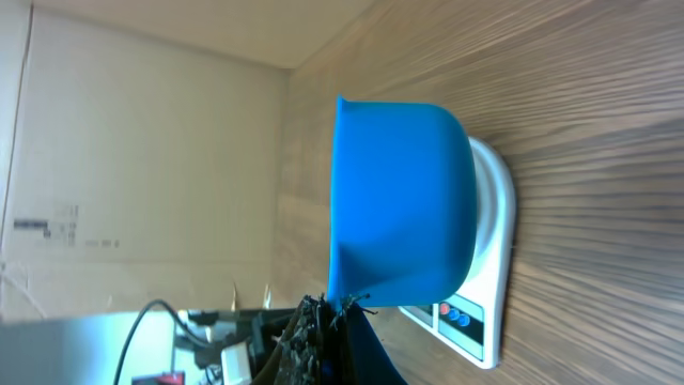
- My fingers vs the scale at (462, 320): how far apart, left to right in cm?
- right by 12.3 cm
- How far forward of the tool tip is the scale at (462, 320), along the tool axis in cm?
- 19.1 cm
